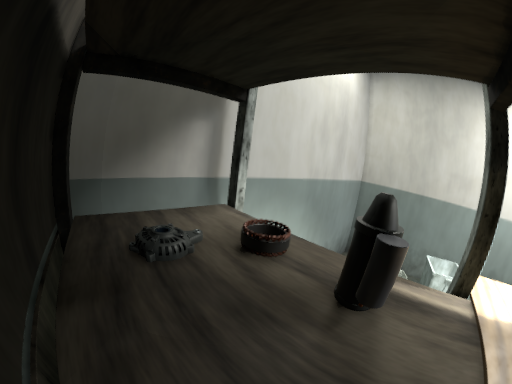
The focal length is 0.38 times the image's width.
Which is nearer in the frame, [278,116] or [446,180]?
[278,116]

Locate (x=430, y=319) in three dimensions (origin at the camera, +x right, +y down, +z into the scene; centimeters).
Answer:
(30.6, 22.4, 19.4)

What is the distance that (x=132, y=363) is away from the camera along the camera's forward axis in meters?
0.122

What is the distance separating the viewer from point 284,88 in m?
1.037

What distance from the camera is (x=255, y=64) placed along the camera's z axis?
46.6 cm

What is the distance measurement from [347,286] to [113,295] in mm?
363

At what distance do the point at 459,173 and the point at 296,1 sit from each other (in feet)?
8.660

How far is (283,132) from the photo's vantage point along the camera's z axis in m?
1.111

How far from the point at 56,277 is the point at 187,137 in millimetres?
657

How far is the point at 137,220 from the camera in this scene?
502 mm

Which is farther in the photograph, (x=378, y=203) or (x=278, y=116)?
(x=278, y=116)

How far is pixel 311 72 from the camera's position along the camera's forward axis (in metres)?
0.463

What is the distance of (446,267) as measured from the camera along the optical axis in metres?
1.283

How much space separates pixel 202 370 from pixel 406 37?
1.832ft

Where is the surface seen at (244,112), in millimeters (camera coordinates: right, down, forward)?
(-44, -305, 712)

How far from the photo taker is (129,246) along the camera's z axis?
33.9 centimetres

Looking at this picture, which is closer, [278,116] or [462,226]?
[278,116]

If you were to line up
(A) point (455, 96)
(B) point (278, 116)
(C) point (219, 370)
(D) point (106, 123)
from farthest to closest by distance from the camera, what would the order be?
1. (A) point (455, 96)
2. (B) point (278, 116)
3. (D) point (106, 123)
4. (C) point (219, 370)

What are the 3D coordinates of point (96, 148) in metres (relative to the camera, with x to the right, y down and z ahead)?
(-0.532, -0.145, 0.494)

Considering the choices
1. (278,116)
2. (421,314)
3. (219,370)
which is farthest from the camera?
(278,116)

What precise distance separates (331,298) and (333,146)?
5.055 ft

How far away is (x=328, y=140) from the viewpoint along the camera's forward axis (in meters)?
1.519

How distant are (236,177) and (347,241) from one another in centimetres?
242.9
